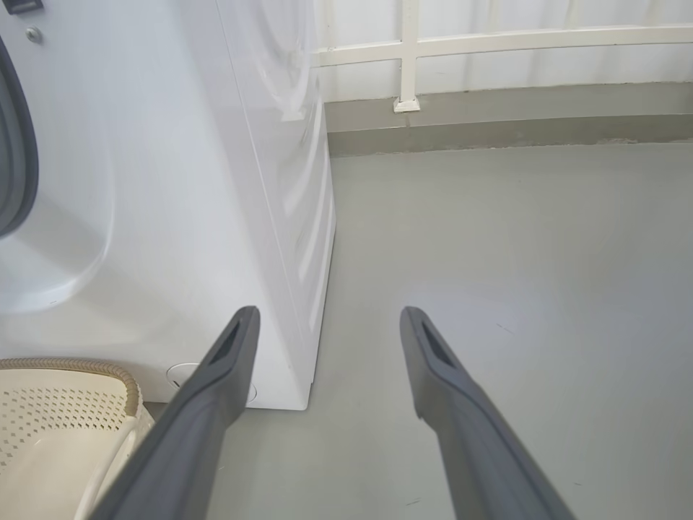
Operator: Need the closer of the white wall located at [579, 71] and the upright post located at [408, 50] to the camera.
(A) the upright post
(B) the white wall
Robot: (A) the upright post
Operator: Is the point at [247, 225] less than 20 inches from the camera?
(A) Yes
(B) No
Robot: (A) Yes
Operator: how far away is the low grey kerb located at [543, 119] from the camera in this shot
(A) 142.8 inches
(B) 66.5 inches
(C) 14.4 inches
(D) 31.0 inches
Robot: (D) 31.0 inches
Operator: The point at [515, 221] is how far from the camera?
(A) 25.1 inches
(B) 38.0 inches
Robot: (A) 25.1 inches
Operator: Tell which is farther away: the point at [15, 146] or the point at [589, 26].
(A) the point at [589, 26]
(B) the point at [15, 146]
Robot: (A) the point at [589, 26]
Operator: From where the camera is, is the point at [172, 296] the more distant one compared to the white rail located at [543, 40]?
(A) No
(B) Yes
Robot: (A) No
